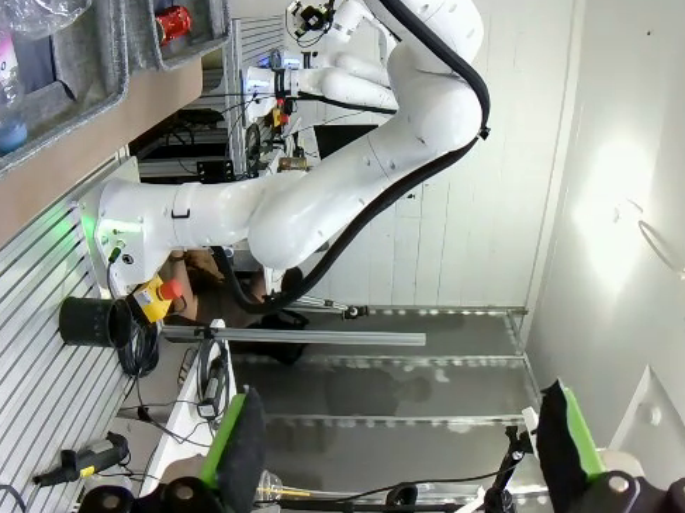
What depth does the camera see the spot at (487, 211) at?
368.1 centimeters.
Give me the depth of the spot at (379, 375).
359.2 centimeters.
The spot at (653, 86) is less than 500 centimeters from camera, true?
Yes.
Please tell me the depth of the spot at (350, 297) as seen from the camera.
417.0 centimeters.
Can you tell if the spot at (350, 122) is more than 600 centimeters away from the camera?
No.
